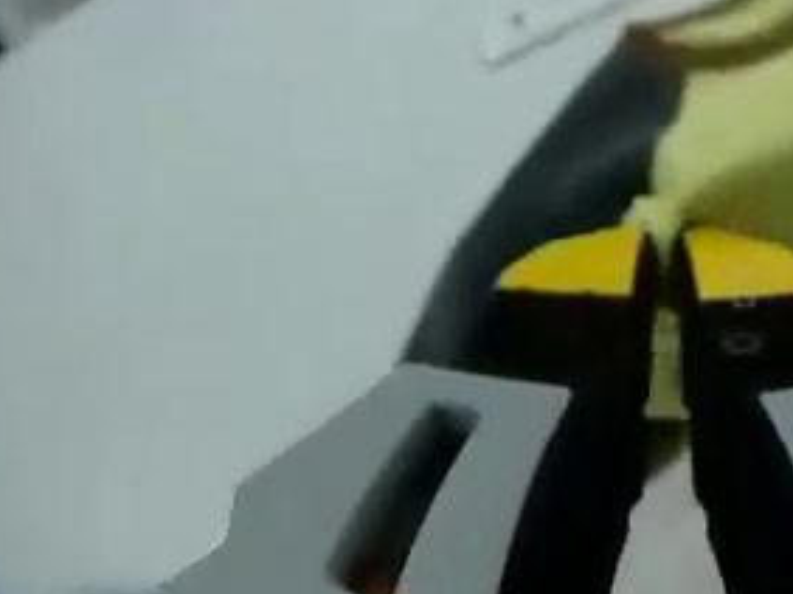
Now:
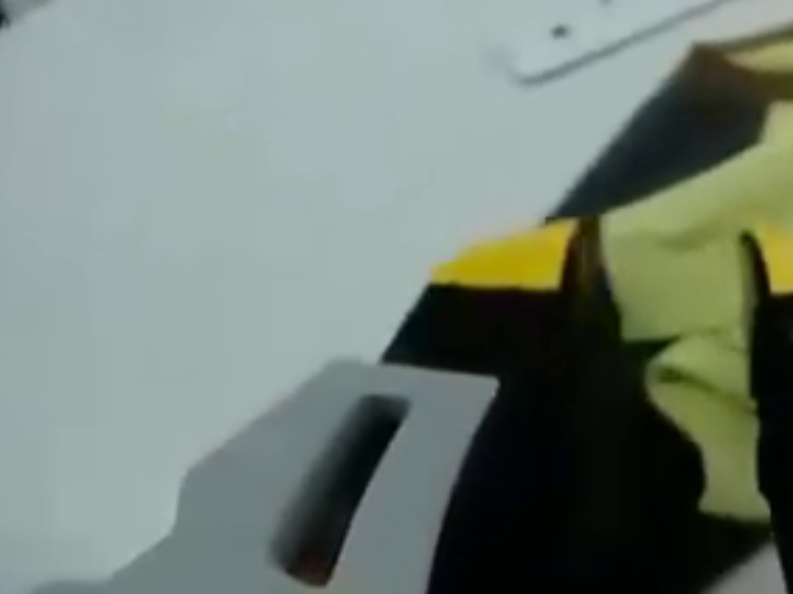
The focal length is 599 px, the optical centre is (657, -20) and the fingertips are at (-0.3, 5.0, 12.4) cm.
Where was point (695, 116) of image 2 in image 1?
[624, 92]
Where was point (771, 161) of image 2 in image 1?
[686, 135]
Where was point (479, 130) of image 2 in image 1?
[449, 113]
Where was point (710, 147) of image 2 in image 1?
[634, 123]
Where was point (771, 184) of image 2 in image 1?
[685, 158]
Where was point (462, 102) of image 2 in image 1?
[435, 90]
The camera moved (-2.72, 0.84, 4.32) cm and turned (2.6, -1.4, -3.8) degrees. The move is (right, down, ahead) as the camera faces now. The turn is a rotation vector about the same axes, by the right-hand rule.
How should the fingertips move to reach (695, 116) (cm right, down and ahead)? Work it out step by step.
In image 1: (624, 92)
Lens distortion: small
Corrected for the turn = (624, 92) rotated by (-2.6, 1.4, 3.8) degrees = (630, 118)
Disparity in x = 630 − 695 = -65 px
Pixels from centre = 630 − 657 = -27 px
Depth = (focal length × move right − pixels from centre × move ahead) / disparity = (599 × (-2.72) − (-27) × 4.32) / (-65) = (-1629.28 − (-116.64)) / (-65) = -1512.64 / (-65) = 23.3 cm
Right of the camera = (x − centre x) × depth / focal length = (695 − 657) × 23.3 / 599 = 1.5 cm
Down from the camera = (y − centre y) × depth / focal length = (116 − (-20)) × 23.3 / 599 = 5.3 cm
From the fingertips = (right, down, depth) − fingertips = (1.5, 5.3, 23.3) − (-0.3, 5.0, 12.4) = (1.8, 0.3, 10.9) cm
Between the fingers? no
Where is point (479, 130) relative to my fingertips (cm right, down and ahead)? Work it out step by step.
In image 1: (449, 113)
Lens distortion: too large to triangulate
Depth by eye ≈ 25.4 cm
Right of the camera ≈ -8.0 cm
Down from the camera ≈ 6.7 cm
From the fingertips = (right, down, depth) − fingertips = (-8.0, 6.7, 25.4) − (-0.3, 5.0, 12.4) = (-7.7, 1.7, 13.0) cm
Between the fingers? no
